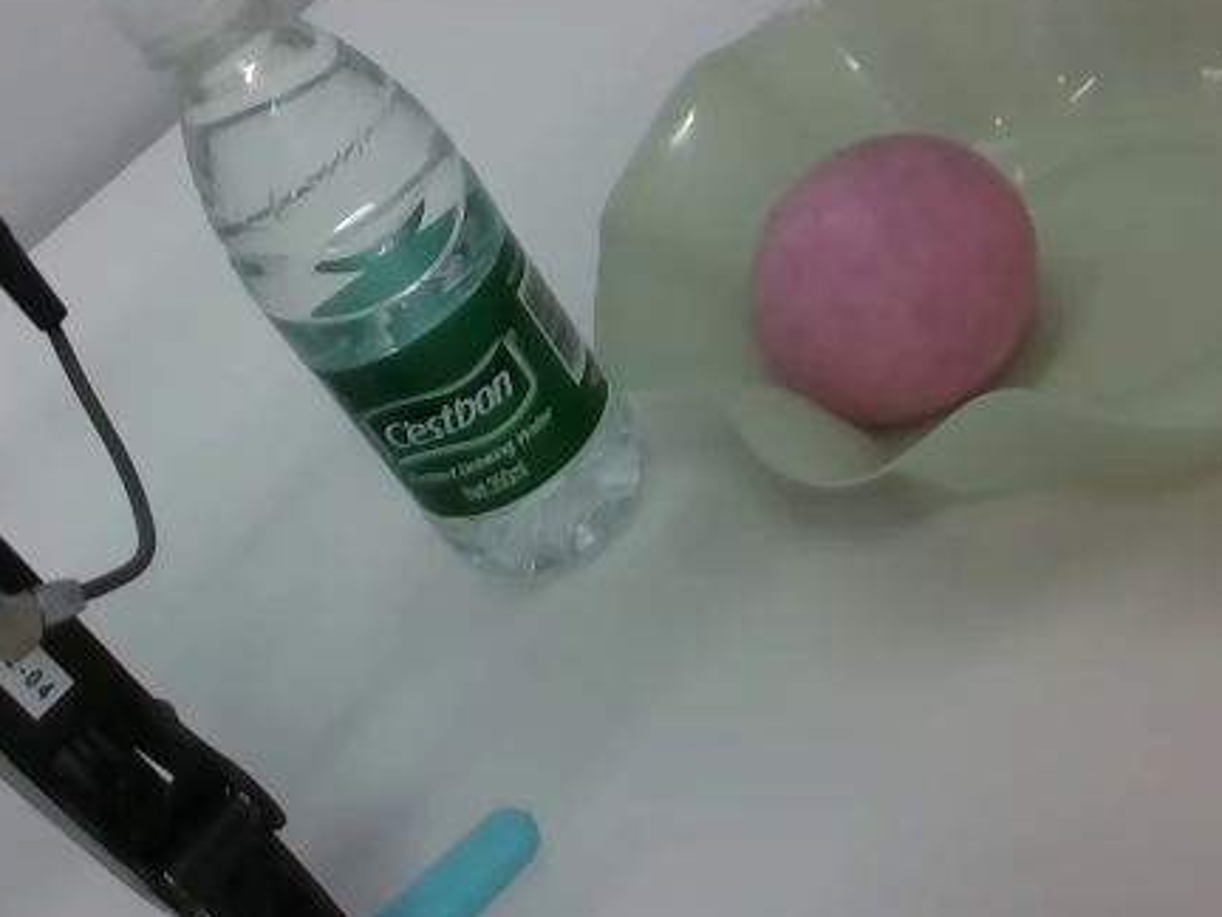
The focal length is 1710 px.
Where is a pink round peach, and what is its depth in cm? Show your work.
Pixel: (898, 273)
Opposite edges: (776, 210), (1019, 349)
Span in the image = √((1019 − 776)² + (349 − 210)²) = 280 px
True span ≈ 6.2 cm
Distance = focal length × true span / span in the image = 1710 × 6.2 / 280 = 37.9 cm
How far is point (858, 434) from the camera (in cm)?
38.6
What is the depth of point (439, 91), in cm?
68.2
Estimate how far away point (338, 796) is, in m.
0.422
